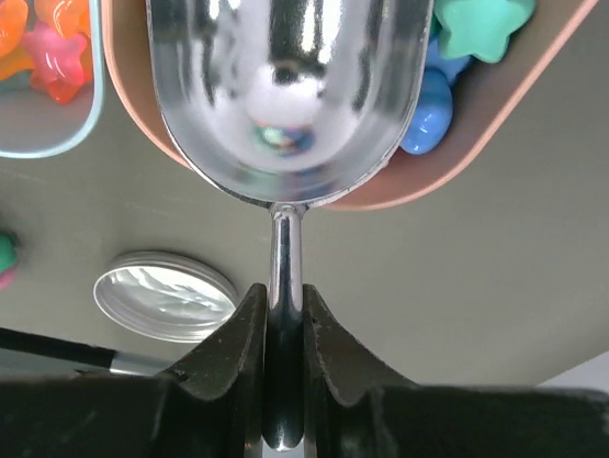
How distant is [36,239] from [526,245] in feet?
0.846

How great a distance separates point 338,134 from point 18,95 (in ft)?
0.344

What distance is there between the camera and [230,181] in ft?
0.393

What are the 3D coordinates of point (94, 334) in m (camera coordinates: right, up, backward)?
(-0.158, -0.079, -0.319)

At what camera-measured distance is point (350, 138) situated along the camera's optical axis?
0.383 ft

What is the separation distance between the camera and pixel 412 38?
105 mm

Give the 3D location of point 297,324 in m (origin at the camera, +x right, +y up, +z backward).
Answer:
(-0.002, -0.024, -0.109)

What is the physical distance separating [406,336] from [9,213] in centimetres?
24.7

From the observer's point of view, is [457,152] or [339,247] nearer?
[457,152]

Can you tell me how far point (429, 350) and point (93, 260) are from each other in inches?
9.00

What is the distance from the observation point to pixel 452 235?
0.210 metres

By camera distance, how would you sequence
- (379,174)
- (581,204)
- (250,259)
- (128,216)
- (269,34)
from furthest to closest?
(250,259) > (128,216) > (581,204) > (379,174) > (269,34)

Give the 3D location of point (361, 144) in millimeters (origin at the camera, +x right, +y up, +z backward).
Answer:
(15, 23, -118)

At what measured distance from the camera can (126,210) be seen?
8.24 inches

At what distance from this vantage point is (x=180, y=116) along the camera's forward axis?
113 millimetres

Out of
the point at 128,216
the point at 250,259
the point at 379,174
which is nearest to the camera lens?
the point at 379,174

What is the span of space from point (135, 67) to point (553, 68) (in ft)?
0.434

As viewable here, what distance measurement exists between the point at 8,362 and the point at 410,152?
1.301 ft

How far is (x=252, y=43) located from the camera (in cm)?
10.4

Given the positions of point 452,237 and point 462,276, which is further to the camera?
point 462,276

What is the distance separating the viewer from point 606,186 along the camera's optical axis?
181mm

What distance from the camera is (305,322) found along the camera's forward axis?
109mm

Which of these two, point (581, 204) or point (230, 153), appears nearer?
point (230, 153)
